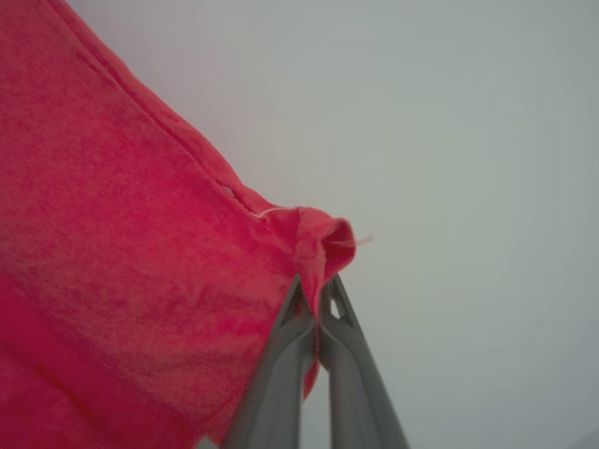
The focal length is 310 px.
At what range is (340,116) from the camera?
15.7cm

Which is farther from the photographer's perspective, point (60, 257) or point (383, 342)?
point (383, 342)

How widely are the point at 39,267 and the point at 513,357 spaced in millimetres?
269

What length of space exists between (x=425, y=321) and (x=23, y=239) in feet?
0.722

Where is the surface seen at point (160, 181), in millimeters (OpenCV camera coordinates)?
(-72, -22, 166)

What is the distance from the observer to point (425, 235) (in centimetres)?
17.0

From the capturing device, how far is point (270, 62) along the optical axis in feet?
0.500

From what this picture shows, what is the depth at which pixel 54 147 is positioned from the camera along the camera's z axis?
0.507 feet

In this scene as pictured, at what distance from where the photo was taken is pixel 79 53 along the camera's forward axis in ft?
0.501

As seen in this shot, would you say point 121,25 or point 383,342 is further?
point 383,342

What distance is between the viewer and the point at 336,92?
0.154m

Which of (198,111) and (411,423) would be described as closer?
(198,111)

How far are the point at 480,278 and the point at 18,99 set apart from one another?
25.2cm

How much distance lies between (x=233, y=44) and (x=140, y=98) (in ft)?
0.175

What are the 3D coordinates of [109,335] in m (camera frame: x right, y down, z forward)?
(-0.099, 0.058, 0.168)

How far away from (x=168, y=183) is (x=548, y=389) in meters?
0.264

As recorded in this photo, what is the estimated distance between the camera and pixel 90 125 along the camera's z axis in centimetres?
15.7

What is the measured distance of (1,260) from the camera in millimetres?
154

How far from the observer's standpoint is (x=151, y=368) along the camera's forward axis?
0.169 meters

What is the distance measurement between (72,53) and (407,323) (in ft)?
0.755

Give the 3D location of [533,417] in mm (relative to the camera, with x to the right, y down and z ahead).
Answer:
(158, 130, 201)
